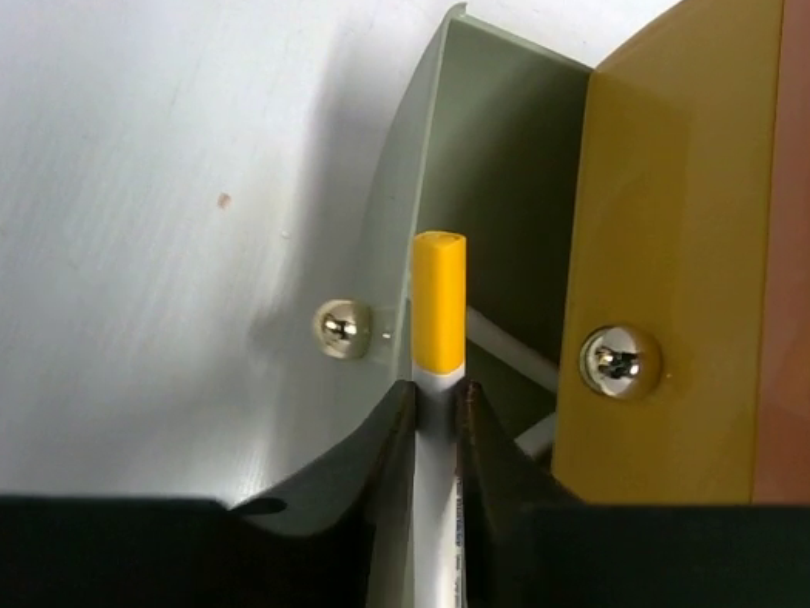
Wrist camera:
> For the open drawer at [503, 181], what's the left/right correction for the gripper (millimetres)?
right 22mm
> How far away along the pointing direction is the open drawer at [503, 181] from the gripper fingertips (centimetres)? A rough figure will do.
13cm
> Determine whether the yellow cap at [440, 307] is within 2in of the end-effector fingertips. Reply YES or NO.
YES
